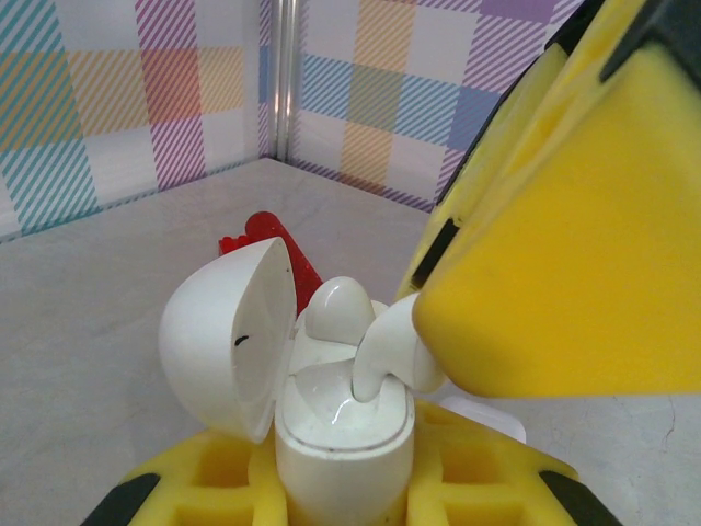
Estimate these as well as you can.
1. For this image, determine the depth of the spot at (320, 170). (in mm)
Around 773 millimeters
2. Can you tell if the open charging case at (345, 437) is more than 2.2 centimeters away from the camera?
Yes
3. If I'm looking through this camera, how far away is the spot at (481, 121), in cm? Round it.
Around 60 centimeters
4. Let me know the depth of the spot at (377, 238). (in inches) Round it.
Around 21 inches
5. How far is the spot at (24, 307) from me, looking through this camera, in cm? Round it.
Around 35 centimeters
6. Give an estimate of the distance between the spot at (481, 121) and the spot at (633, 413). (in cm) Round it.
Around 42 centimeters
